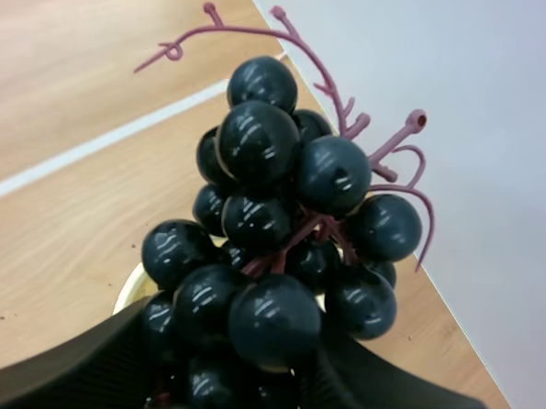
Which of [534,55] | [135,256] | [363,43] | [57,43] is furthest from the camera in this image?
[57,43]

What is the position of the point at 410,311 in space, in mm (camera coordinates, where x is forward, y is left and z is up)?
(356, -139, -108)

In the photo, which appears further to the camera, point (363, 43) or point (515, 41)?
point (363, 43)

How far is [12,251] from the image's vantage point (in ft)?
1.02

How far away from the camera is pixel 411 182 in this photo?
0.32m

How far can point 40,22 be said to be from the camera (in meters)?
0.37

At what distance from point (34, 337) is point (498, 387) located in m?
0.44

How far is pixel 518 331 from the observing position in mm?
288

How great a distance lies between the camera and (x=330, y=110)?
15.23 inches

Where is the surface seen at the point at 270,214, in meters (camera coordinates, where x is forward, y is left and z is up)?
(0.093, 0.001, -0.003)

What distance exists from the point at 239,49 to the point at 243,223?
1.171 feet

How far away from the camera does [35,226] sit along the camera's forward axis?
321mm

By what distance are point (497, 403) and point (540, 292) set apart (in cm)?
17.1

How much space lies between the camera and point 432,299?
362 mm

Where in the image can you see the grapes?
(274, 258)

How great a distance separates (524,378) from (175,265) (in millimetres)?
355

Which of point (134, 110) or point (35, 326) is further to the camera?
point (134, 110)

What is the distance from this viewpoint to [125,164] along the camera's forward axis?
349 millimetres
